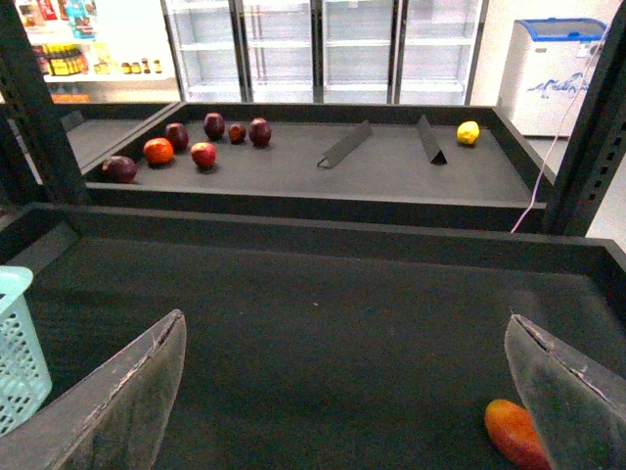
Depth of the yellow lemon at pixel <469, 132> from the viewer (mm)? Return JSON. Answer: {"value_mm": 1324}
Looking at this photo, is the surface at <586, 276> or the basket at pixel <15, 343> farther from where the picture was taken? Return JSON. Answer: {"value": "surface at <586, 276>"}
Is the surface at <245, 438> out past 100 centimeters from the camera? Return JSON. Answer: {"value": false}
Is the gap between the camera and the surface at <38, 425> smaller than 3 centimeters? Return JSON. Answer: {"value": false}
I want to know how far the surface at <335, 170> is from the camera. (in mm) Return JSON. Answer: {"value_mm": 1195}
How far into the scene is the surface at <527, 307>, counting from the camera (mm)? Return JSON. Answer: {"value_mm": 690}
